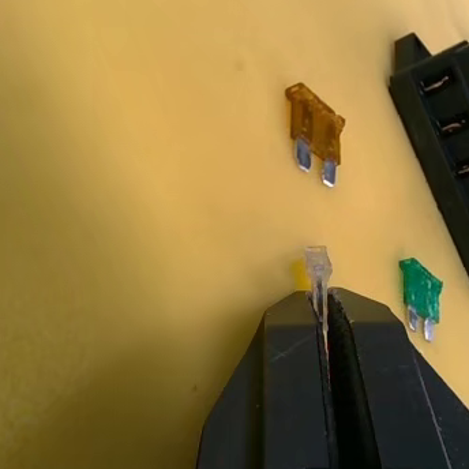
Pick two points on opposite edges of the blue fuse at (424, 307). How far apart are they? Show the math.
Physical size ≈ 2.1 cm
Edges: (419, 262), (428, 339)
Apparent size = √((428 − 419)² + (339 − 262)²) = 78 px
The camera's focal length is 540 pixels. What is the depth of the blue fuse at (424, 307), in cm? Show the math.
Distance = focal length × physical size ÷ apparent size = 540 × 2.1 ÷ 78 = 14.5 cm
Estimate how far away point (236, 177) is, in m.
0.10
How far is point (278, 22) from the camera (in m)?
0.13
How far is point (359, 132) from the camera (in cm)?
15.1
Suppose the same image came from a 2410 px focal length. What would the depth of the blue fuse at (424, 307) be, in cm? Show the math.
Distance = focal length × physical size ÷ apparent size = 2410 × 2.1 ÷ 78 = 64.9 cm
